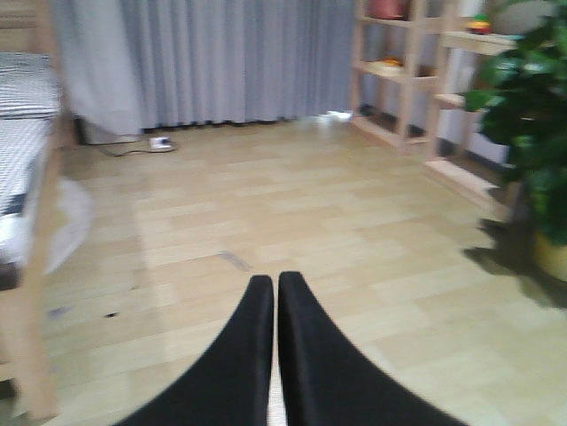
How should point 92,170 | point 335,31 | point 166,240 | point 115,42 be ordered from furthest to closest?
1. point 335,31
2. point 115,42
3. point 92,170
4. point 166,240

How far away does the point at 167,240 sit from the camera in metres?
1.877

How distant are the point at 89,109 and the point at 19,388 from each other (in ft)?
6.720

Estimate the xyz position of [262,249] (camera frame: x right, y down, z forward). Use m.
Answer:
(-0.048, 0.236, 1.846)

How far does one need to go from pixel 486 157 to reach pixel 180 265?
1963 millimetres

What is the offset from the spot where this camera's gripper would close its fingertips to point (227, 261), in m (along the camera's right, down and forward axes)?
(-0.189, 0.241, 1.640)

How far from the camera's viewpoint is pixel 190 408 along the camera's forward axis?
0.061 metres

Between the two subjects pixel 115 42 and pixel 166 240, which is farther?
pixel 115 42

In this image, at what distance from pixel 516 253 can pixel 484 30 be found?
127.7cm

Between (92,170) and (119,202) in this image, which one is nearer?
(119,202)

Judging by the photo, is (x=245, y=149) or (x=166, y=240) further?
(x=245, y=149)

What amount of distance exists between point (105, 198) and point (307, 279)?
1.156 meters

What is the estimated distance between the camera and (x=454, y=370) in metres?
1.312

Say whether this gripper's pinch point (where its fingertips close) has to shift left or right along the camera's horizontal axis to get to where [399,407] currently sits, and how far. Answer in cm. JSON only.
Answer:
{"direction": "right", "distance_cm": 1.7}

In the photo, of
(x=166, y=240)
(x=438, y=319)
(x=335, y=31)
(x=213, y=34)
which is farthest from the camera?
(x=335, y=31)

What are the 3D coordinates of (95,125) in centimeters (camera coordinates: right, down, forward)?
(-113.9, -43.4, 280.8)

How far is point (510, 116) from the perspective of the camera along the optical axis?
65.47 inches

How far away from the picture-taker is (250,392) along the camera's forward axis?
6.6cm

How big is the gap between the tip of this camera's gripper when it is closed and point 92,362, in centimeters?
134.3

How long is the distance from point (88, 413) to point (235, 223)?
1045mm

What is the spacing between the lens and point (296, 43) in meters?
3.274

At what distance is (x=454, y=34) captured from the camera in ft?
7.849

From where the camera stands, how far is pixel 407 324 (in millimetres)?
1476

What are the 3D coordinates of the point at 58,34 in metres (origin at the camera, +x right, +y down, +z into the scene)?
(-1.278, -0.948, 2.626)

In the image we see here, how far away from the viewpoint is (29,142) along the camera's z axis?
1.533m

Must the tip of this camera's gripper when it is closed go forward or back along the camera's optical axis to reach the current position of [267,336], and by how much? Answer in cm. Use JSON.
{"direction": "back", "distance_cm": 3.5}

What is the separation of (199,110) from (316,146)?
2.977ft
